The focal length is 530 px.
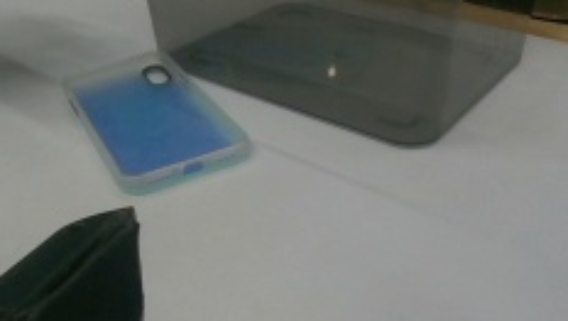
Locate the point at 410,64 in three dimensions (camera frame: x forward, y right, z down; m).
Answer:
(0.267, 0.063, -0.047)

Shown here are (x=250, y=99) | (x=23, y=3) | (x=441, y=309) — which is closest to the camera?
(x=441, y=309)

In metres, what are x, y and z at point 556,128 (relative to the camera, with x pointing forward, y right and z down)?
(0.304, 0.159, -0.019)

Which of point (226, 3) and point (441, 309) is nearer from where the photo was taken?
point (441, 309)

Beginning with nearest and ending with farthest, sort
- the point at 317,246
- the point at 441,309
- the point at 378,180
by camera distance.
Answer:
the point at 441,309 < the point at 317,246 < the point at 378,180

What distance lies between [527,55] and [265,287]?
0.938 feet

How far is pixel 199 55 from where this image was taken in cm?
36.8

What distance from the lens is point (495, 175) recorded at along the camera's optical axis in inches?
10.62

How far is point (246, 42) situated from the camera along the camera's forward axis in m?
0.333

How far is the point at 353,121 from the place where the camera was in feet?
1.002

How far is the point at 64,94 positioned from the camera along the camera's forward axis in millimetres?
376

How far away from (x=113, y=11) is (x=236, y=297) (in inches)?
15.25

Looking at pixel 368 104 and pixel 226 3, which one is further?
pixel 226 3

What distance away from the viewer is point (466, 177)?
269 mm

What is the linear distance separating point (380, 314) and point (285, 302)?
3.8 cm

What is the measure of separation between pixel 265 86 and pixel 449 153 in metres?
0.121

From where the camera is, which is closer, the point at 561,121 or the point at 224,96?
the point at 561,121

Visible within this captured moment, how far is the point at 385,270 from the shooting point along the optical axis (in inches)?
8.64

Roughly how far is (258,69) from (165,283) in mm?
160

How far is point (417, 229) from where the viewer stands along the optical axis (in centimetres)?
23.9

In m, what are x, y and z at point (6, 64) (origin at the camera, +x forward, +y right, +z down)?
(0.424, -0.211, -0.072)

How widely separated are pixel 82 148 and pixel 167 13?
112mm

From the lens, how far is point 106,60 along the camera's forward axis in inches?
16.69
